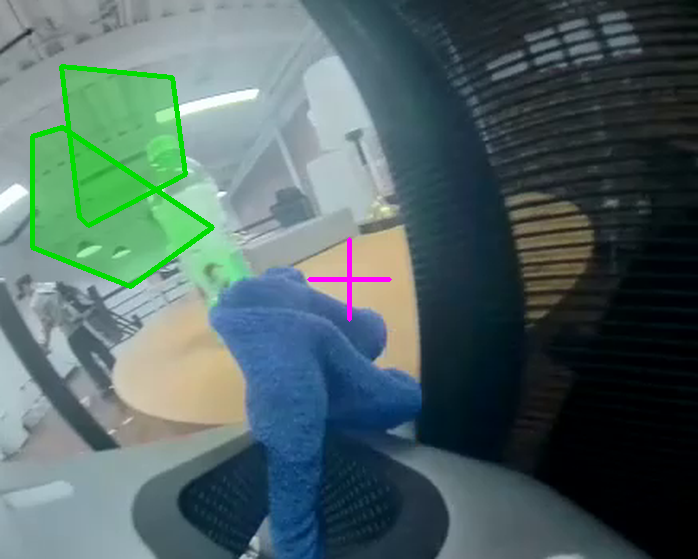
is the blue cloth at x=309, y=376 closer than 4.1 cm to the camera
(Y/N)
N.
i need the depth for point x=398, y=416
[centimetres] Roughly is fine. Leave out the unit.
9
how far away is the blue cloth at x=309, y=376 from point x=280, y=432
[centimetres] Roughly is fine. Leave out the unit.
2
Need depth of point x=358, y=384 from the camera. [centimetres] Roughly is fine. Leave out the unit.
9
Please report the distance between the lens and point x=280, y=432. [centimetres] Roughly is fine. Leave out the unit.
7
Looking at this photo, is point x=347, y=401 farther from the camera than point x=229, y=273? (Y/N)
N.
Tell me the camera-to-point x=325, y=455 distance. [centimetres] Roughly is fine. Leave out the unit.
8
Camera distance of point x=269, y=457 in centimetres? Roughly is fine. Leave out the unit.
7
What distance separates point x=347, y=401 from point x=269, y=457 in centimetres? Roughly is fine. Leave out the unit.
4
